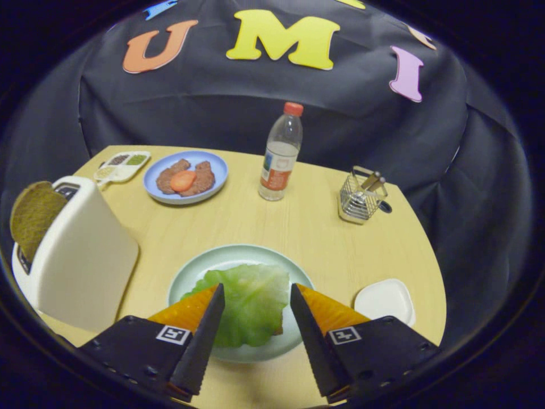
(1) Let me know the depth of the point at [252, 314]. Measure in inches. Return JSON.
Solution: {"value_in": 7.1}
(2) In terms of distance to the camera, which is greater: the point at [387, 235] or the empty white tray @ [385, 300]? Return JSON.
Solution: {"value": "point at [387, 235]"}
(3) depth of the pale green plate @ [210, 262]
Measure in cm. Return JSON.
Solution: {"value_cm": 25.5}
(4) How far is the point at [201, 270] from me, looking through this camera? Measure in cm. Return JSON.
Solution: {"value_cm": 24.2}
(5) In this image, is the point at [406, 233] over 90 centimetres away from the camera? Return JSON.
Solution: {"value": false}
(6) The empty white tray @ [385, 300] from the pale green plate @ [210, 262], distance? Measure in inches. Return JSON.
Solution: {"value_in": 12.9}
